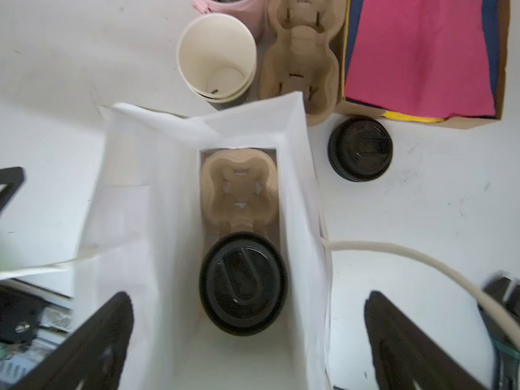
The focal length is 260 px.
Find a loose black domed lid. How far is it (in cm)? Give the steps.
Pixel: (360, 149)
Endpoints: (360, 115), (360, 181)
Span in the image = 181 − 115 = 66 px
Real span ≈ 8.9 cm
Distance from the camera = focal length × real span ÷ span in the image = 260 × 8.9 ÷ 66 = 35.1 cm
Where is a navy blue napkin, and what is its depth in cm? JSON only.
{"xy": [357, 10], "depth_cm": 36.2}
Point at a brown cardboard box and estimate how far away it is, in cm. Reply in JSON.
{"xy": [502, 51], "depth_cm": 34.3}
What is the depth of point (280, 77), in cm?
37.9
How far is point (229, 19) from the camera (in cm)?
29.3
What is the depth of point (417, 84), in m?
0.35
